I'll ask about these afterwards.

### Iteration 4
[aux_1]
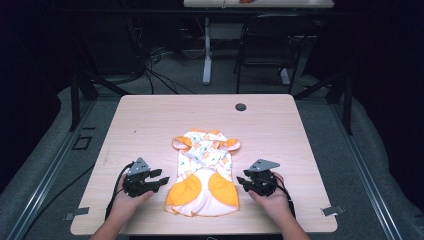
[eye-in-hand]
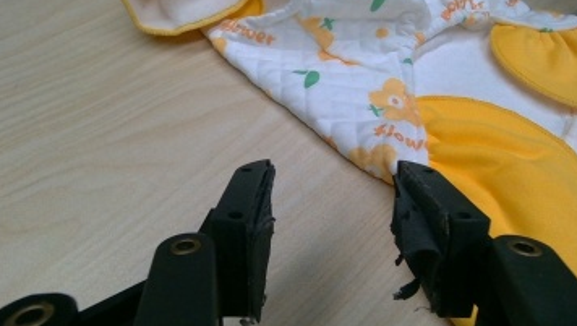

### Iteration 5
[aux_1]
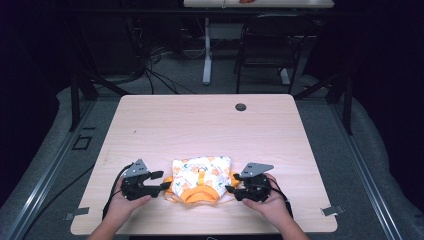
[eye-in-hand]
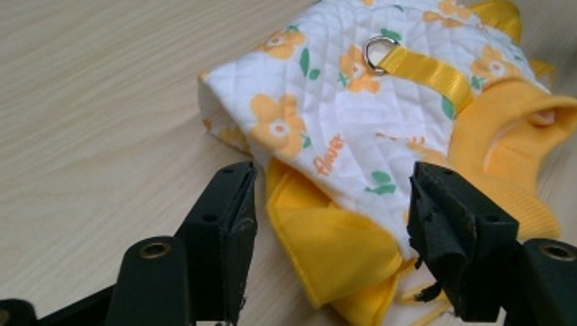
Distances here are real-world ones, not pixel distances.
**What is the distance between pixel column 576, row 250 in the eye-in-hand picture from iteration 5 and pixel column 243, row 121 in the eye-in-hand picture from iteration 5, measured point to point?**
11.6cm

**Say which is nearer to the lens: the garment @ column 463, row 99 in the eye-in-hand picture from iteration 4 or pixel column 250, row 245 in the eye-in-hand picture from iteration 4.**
pixel column 250, row 245 in the eye-in-hand picture from iteration 4

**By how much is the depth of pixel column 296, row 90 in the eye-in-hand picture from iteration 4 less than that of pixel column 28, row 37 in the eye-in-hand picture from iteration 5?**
4.7cm

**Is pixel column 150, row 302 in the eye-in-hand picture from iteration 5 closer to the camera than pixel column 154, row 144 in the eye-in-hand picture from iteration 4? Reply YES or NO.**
YES

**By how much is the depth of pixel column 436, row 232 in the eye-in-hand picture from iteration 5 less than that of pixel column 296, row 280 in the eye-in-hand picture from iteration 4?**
4.6cm

